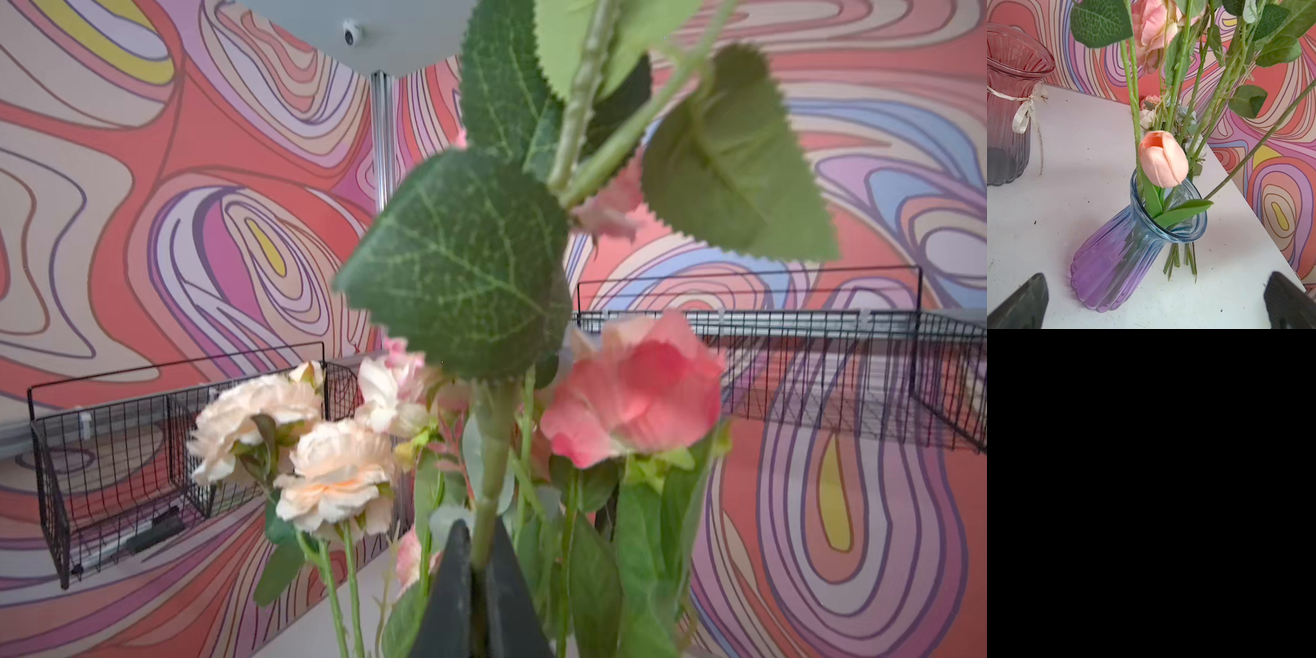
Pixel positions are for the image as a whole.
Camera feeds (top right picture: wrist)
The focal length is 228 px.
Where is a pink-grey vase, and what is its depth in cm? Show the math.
Pixel: (998, 116)
Edge pixels: (999, 186), (1009, 26)
Span in pixels = √((1009 − 999)² + (186 − 26)²) = 160 px
True span ≈ 22.9 cm
Distance from the camera = focal length × true span / span in pixels = 228 × 22.9 / 160 = 32.6 cm
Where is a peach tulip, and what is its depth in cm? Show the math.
Pixel: (1162, 158)
Edge pixels: (1150, 131), (1175, 186)
Span in pixels = √((1175 − 1150)² + (186 − 131)²) = 60 px
True span ≈ 4.2 cm
Distance from the camera = focal length × true span / span in pixels = 228 × 4.2 / 60 = 16.0 cm
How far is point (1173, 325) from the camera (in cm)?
39.2
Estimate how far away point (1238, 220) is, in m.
0.710
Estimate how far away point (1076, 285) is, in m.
0.328
